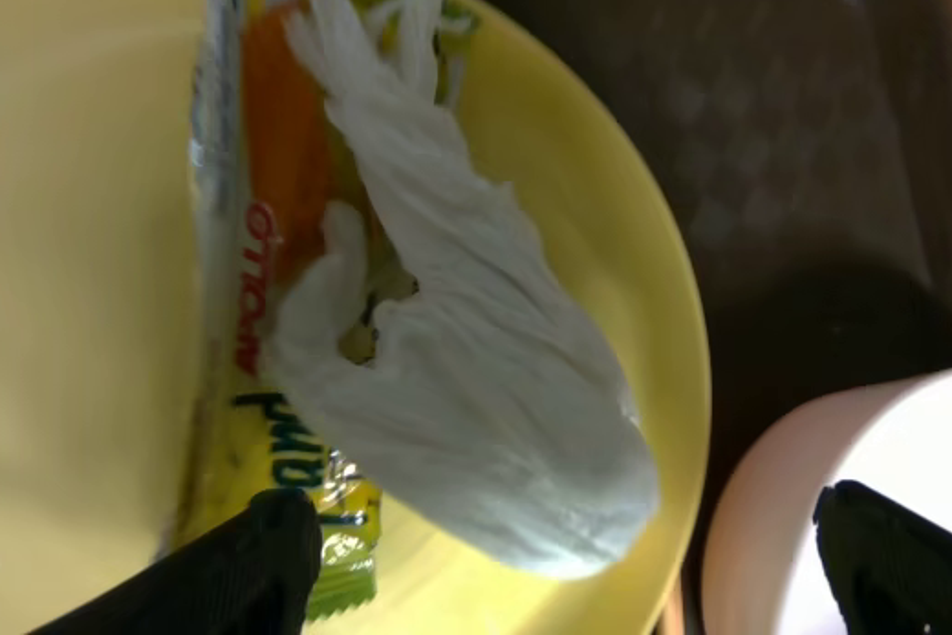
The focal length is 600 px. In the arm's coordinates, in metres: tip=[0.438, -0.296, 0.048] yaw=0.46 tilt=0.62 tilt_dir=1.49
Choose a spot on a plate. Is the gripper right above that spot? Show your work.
Plate: at (85, 258)
Where the gripper would land: (525, 491)
Gap right in the image ≈ -0.083 m
Gap up in the image ≈ 0.044 m
Image right, in the arm's axes = (cos(yaw), sin(yaw)) = (cos(0.46), sin(0.46)) = (0.896, 0.444)
Image up, in the arm's axes = (-sin(yaw), cos(yaw)) = (-0.444, 0.896)
Move = gap right · image right + gap up · image up = -0.083 · (0.896, 0.444) + 0.044 · (-0.444, 0.896) = (-0.094, 0.003) m
Target = tip + move = (0.438, -0.296) + (-0.094, 0.003) = (0.344, -0.293) m
Length of the move = √((-0.094)² + 0.003²) = 0.094 m
Lined up (within 0.02 m)? 0.094 ≥ 0.02, so no
